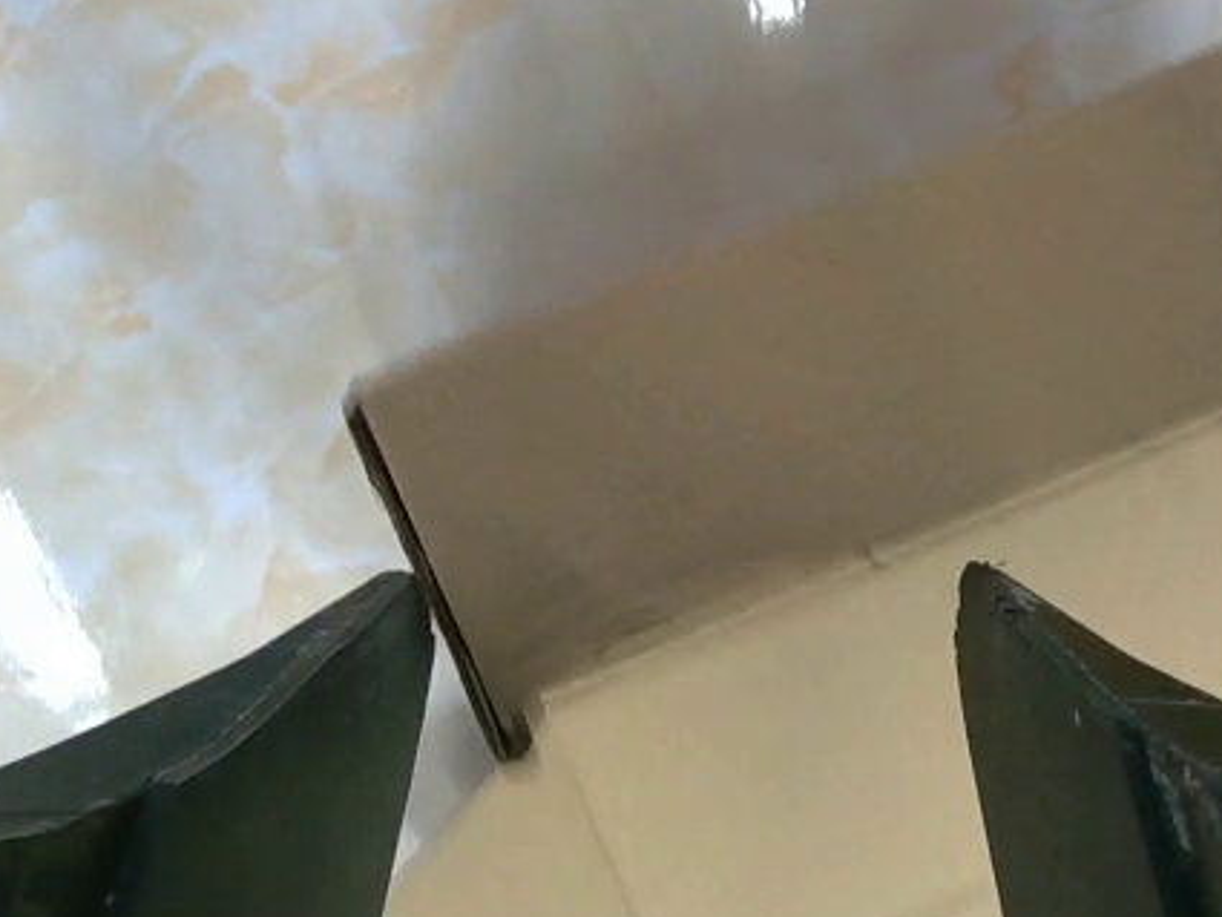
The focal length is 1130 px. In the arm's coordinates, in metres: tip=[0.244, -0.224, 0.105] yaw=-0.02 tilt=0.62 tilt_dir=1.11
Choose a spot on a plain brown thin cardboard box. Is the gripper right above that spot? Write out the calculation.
Plain brown thin cardboard box: at (697, 495)
Going straight down, the gripper lands at: (688, 597)
Error right in the picture: about 0.001 m
Error up in the picture: about 0.015 m
Picture right, in the arm's axes = (cos(yaw), sin(yaw)) = (cos(-0.02), sin(-0.02)) = (1.000, -0.020)
Picture up, in the arm's axes = (-sin(yaw), cos(yaw)) = (0.020, 1.000)
Move = error right * picture right + error up * picture up = 0.001 * (1.000, -0.020) + 0.015 * (0.020, 1.000) = (0.001, 0.015) m
New position = tip + move = (0.244, -0.224) + (0.001, 0.015) = (0.245, -0.209) m
Length of the move = sqrt(0.001^2 + 0.015^2) = 0.015 m
Lined up (within 0.02 m)? 0.015 < 0.02, so yes
